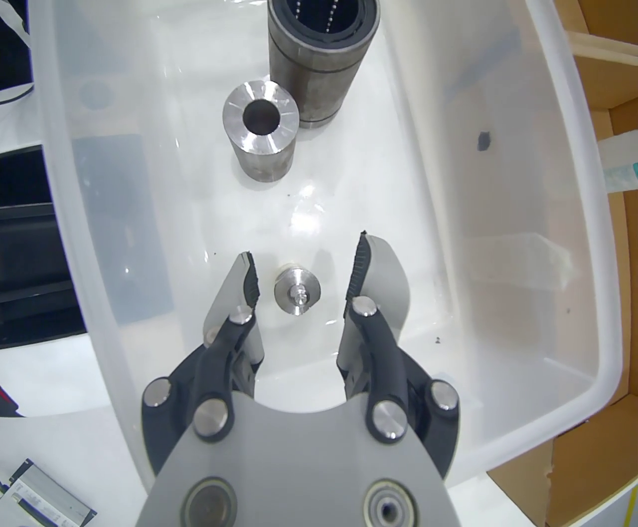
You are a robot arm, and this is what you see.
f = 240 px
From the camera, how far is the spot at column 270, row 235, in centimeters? It's 17.1 centimeters away.
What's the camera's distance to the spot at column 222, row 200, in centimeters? Depth: 16.6 centimeters.
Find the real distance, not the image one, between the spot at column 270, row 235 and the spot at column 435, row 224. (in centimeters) I get 12.8 centimeters.
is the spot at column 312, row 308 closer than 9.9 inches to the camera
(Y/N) Y.
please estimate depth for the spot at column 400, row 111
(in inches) Looks like 6.9 inches.
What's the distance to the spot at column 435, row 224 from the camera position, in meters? Maybe 0.183 meters.
